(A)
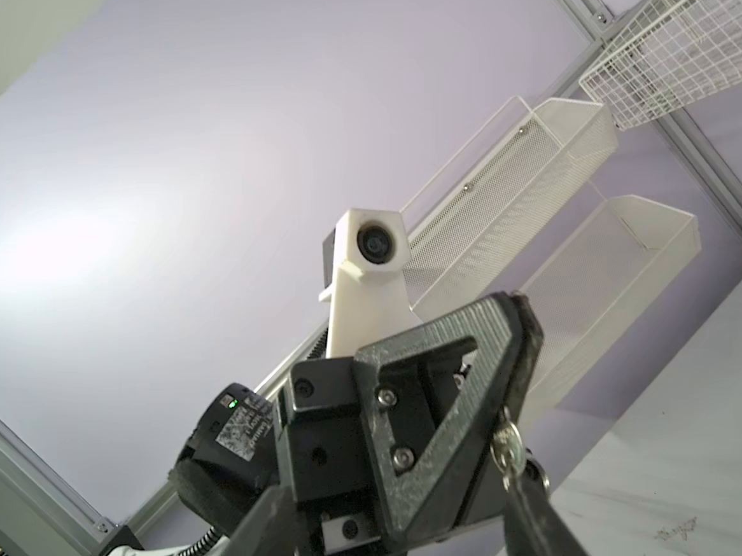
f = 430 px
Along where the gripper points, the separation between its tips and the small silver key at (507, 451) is 2.5 cm.
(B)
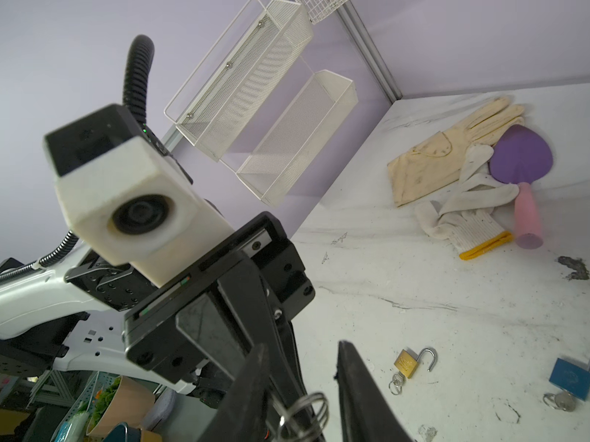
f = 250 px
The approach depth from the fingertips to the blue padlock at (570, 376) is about 8.2 cm.
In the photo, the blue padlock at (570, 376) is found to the right of the gripper.
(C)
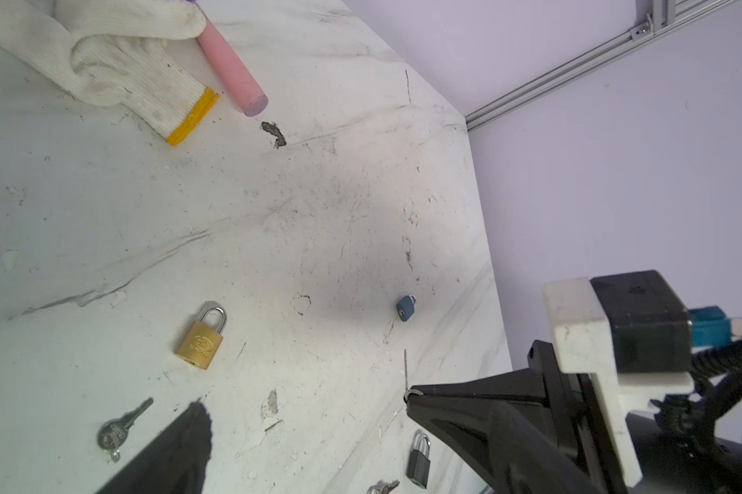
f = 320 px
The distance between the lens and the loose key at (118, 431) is 19.6 cm.
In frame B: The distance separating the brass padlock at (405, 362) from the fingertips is 32.1 cm.
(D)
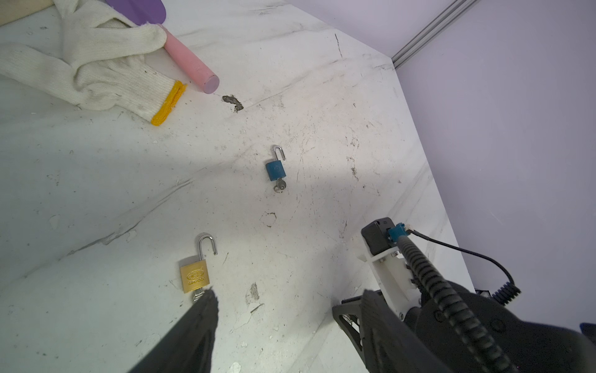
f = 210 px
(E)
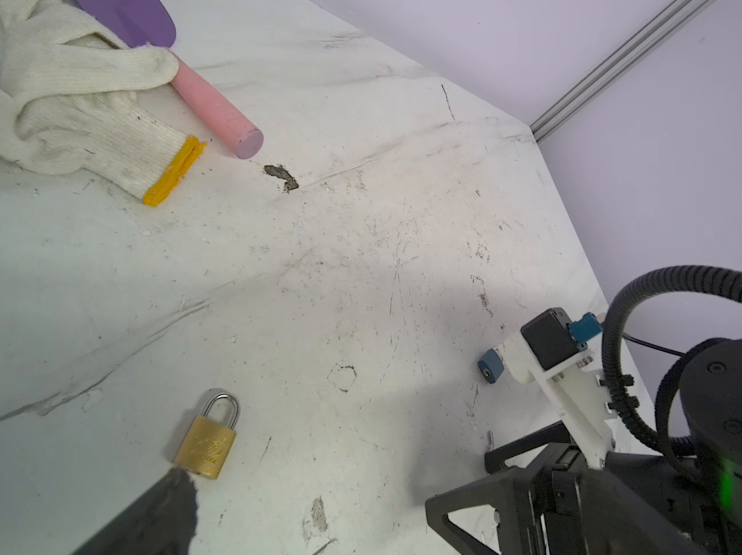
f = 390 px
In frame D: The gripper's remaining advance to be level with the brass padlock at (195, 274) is 9.3 cm.
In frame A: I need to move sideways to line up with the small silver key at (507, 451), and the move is 3.4 cm right.
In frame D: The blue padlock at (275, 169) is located 22.4 cm from the end effector's fingertips.
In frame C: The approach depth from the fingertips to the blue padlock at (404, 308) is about 28.4 cm.
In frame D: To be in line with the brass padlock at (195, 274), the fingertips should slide 9.8 cm left.
